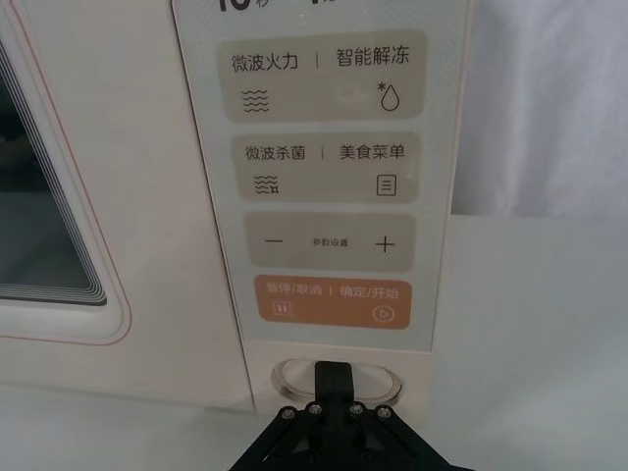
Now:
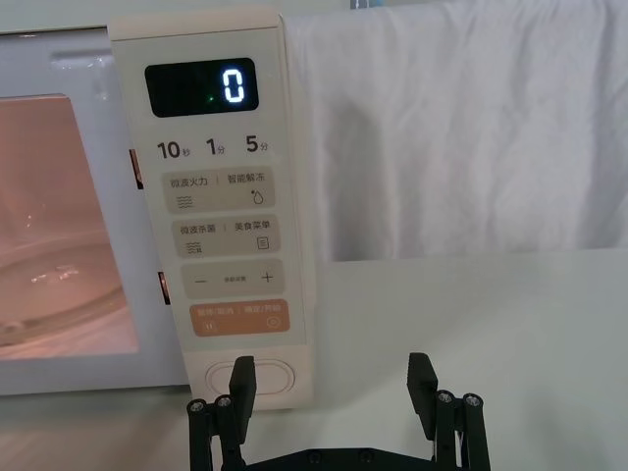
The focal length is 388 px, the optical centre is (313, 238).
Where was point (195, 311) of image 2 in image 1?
[263, 285]
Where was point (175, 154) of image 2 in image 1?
[241, 3]
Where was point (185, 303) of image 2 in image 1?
[249, 271]
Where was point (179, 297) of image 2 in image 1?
[239, 262]
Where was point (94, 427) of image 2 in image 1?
[132, 405]
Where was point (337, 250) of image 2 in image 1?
hidden
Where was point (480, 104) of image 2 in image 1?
out of view
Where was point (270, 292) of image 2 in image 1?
[386, 269]
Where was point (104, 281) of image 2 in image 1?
hidden
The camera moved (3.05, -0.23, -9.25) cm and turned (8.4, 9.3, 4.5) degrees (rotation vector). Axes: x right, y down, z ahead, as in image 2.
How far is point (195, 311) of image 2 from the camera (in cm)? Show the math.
In image 1: (263, 285)
Lens distortion: small
Corrected for the turn = (263, 285) rotated by (-8.4, -9.3, -4.5) degrees = (201, 354)
Parallax in y = 354 - 311 = 43 px
Pixels from centre = 354 - 238 = 116 px
Depth = (focal length × move down - pixels from centre × move ahead) / parallax = (388 × (-0.23) - 116 × (-9.25)) / 43 = (-89.24 - (-1073)) / 43 = 983.76 / 43 = 22.9 cm
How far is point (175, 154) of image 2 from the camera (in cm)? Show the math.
In image 1: (241, 3)
Lens distortion: small
Corrected for the turn = (241, 3) rotated by (-8.4, -9.3, -4.5) degrees = (165, 75)
Parallax in y = 75 - 154 = -79 px
Pixels from centre = 75 - 238 = -163 px
Depth = (focal length × move down - pixels from centre × move ahead) / parallax = (388 × (-0.23) - (-163) × (-9.25)) / (-79) = (-89.24 - 1507.75) / (-79) = -1596.99 / (-79) = 20.2 cm
